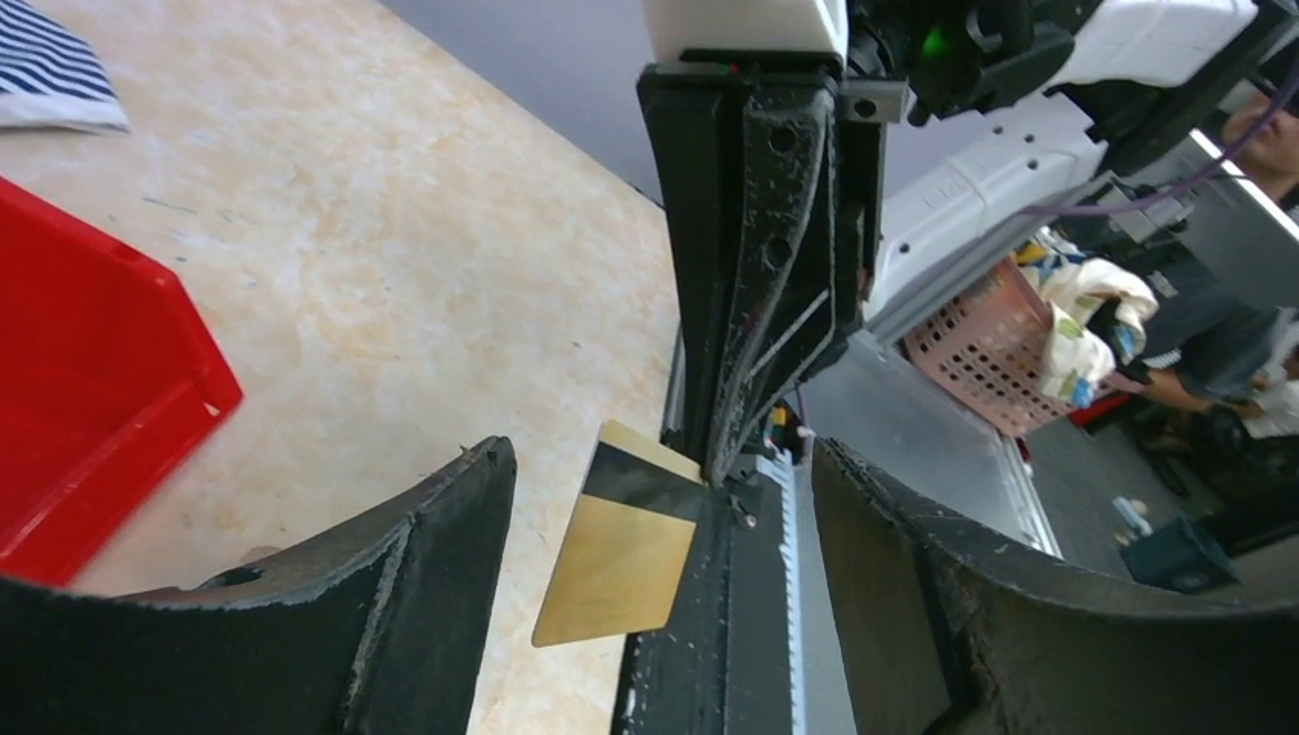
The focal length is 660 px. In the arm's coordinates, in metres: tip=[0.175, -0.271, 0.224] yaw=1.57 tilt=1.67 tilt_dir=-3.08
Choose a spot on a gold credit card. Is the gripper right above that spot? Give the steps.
Gold credit card: pixel (615, 578)
Where the gripper would land: (619, 494)
Gap right in the image ≈ 0.010 m
Gap up in the image ≈ -0.010 m
Image right, in the arm's axes = (cos(yaw), sin(yaw)) = (cos(1.57), sin(1.57)) = (0.001, 1.000)
Image up, in the arm's axes = (-sin(yaw), cos(yaw)) = (-1.000, 0.001)
Move = gap right * image right + gap up * image up = 0.010 * (0.001, 1.000) + (-0.010) * (-1.000, 0.001) = (0.010, 0.010) m
Target = tip + move = (0.175, -0.271) + (0.010, 0.010) = (0.185, -0.261) m
Length of the move = sqrt(0.010^2 + 0.010^2) = 0.014 m
Lined up (within 0.02 m)? 0.014 < 0.02, so yes
